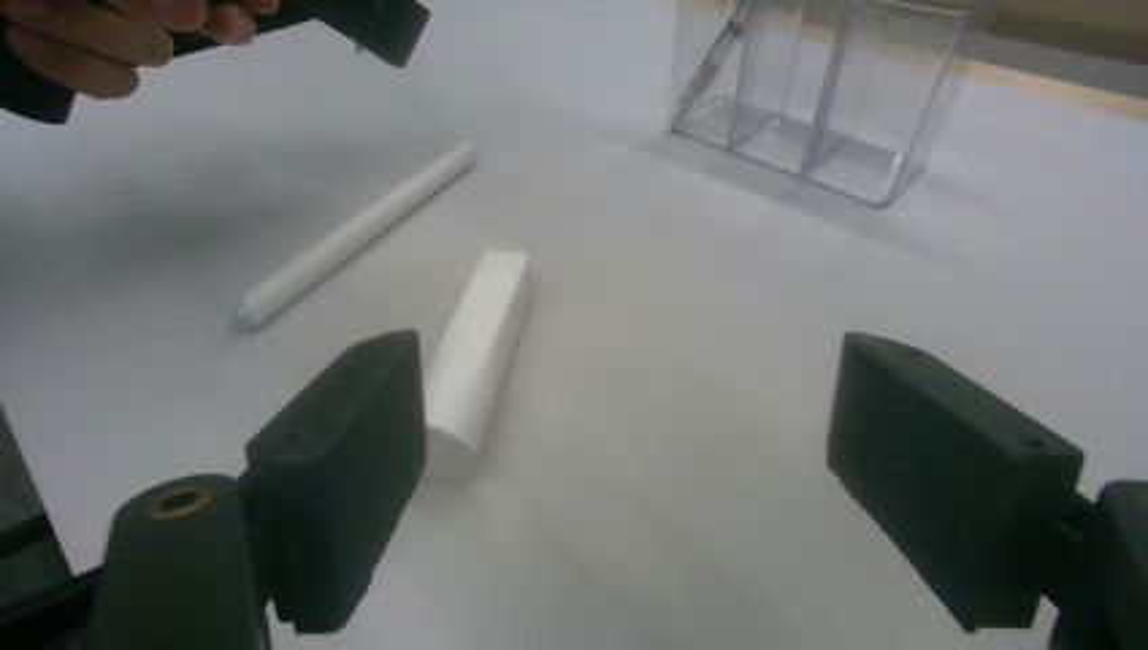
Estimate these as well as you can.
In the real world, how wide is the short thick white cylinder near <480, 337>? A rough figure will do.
approximately 2 centimeters

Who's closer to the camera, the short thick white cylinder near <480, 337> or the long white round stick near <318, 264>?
the short thick white cylinder

